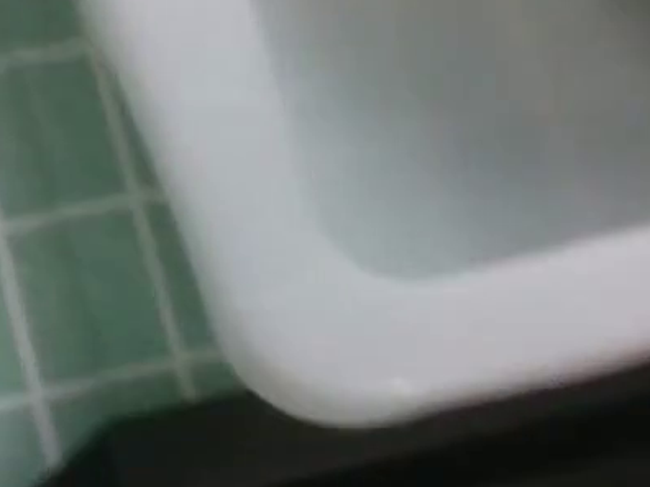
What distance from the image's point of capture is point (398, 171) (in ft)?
1.365

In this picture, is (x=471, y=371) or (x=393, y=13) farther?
(x=393, y=13)

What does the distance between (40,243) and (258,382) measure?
0.158m

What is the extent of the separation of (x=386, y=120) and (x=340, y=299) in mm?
175

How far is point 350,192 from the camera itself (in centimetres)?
41.1

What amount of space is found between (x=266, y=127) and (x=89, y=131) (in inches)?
6.18

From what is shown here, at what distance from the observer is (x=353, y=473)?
36.4 cm

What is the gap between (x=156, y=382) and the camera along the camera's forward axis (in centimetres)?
38.8

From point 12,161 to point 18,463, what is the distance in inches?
3.28

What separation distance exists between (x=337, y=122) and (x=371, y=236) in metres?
0.034

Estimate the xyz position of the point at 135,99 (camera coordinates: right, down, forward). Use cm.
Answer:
(-3.3, -2.5, 26.1)

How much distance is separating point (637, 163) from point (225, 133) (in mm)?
203

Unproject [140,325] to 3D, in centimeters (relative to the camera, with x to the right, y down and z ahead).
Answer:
(-4.9, 2.2, 39.2)

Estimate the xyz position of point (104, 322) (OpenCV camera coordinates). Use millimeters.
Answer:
(-58, 21, 390)

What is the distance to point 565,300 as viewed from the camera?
26.0 centimetres

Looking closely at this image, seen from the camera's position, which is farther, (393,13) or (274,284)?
(393,13)

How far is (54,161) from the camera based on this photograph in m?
0.402

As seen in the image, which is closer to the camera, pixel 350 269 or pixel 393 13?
pixel 350 269

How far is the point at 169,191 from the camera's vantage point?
25.7 cm

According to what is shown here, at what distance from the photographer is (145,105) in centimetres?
26.0

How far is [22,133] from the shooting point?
15.84 inches
